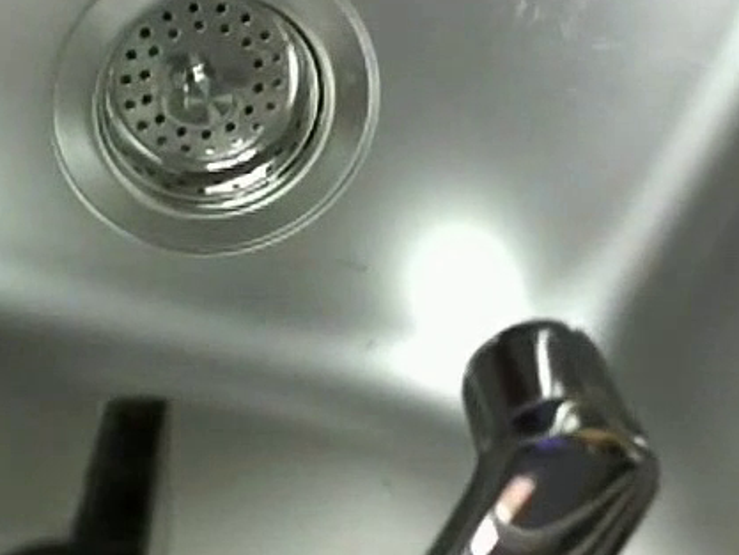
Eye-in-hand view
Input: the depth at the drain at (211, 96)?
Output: 48.5 centimeters
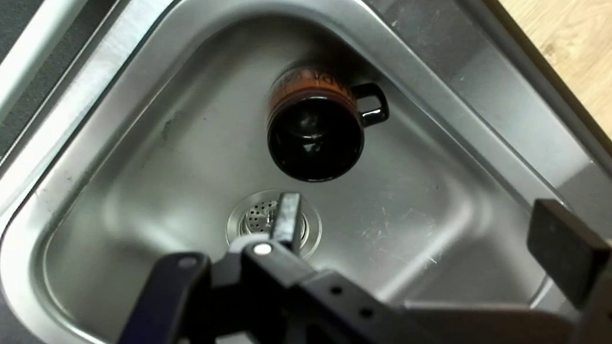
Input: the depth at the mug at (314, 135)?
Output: 44.4 centimeters
